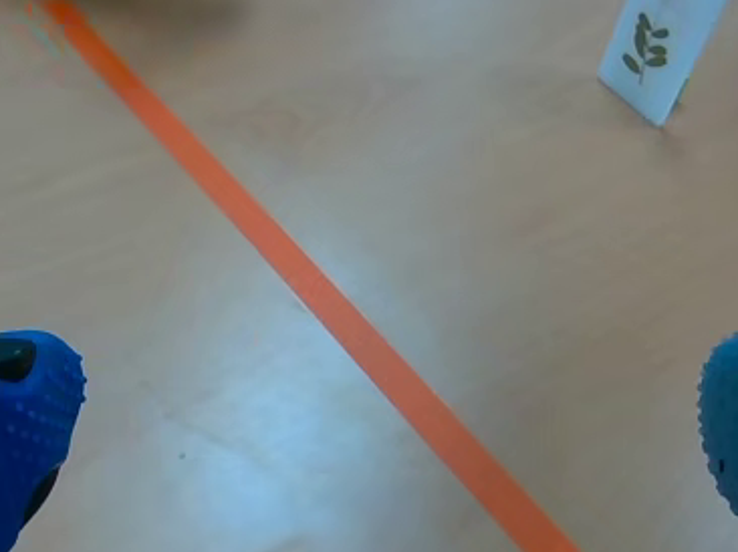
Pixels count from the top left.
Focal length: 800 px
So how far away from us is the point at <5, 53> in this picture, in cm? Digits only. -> 46.4
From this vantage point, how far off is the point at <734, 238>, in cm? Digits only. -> 44.2
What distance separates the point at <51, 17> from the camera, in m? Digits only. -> 0.493
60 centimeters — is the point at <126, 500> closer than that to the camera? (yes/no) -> Yes.
